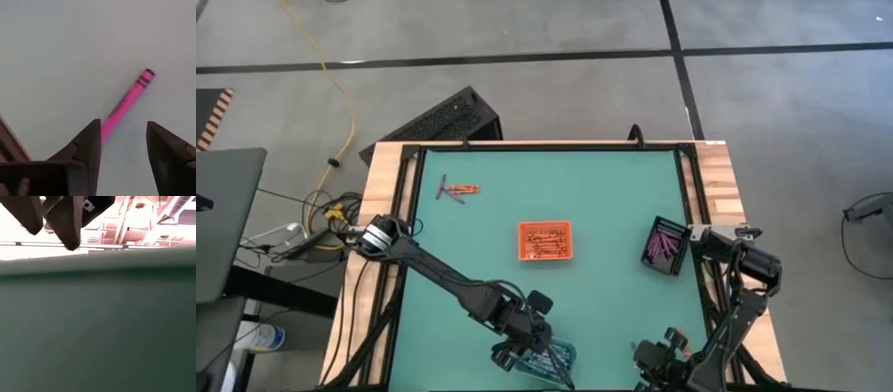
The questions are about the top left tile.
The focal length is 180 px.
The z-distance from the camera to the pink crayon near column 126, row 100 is 13.0 centimeters.
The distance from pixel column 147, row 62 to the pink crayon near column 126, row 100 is 3.3 centimeters.
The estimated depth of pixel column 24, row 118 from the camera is 13.5 centimeters.
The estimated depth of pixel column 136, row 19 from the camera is 12.9 centimeters.
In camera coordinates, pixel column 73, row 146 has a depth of 7.1 centimeters.
